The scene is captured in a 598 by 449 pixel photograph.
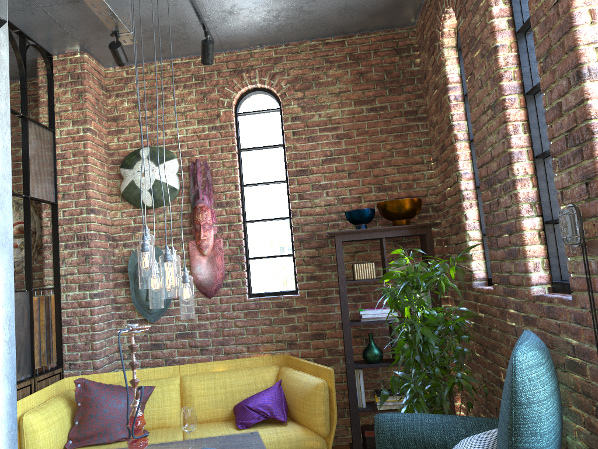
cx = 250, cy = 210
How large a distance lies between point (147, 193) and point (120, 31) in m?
1.29

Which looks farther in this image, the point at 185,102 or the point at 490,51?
the point at 185,102

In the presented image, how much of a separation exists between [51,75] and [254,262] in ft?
7.47

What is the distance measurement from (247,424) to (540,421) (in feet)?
7.03

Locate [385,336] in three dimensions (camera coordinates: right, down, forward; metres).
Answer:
(1.05, 0.97, 3.99)

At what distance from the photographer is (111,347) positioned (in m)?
4.15

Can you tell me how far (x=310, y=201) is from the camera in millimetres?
4174

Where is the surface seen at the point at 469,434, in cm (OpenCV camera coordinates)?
(100, 101, 233)

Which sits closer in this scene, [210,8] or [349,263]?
[210,8]

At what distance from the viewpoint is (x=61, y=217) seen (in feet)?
13.4

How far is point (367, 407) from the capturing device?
12.1 ft

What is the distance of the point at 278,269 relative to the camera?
428cm

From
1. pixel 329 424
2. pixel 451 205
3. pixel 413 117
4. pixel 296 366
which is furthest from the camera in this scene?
pixel 413 117

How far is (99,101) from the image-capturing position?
4377 millimetres

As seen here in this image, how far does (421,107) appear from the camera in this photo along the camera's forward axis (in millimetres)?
4144

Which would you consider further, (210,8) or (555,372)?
(210,8)

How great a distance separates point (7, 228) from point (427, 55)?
316 centimetres

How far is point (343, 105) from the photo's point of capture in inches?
166

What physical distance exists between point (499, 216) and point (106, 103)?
3.29 meters

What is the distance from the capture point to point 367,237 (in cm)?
374

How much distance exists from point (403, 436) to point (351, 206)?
6.61ft

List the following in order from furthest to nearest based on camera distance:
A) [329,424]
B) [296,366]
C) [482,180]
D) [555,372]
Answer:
[296,366], [329,424], [482,180], [555,372]

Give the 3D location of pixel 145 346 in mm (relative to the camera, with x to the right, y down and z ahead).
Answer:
(-856, 1116, 4233)
